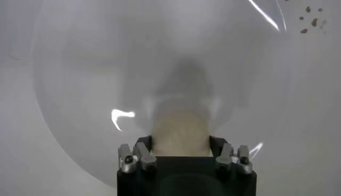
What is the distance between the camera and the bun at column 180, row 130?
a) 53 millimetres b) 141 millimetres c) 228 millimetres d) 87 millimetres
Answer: c
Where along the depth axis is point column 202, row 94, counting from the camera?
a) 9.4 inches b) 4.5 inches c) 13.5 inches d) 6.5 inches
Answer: a
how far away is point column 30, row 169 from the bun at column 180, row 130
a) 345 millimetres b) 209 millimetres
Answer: b
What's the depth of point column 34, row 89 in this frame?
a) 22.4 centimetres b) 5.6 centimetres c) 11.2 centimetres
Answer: a
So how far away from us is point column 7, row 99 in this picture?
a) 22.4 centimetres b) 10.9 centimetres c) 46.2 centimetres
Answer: a
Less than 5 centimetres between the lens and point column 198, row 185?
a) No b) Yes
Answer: a
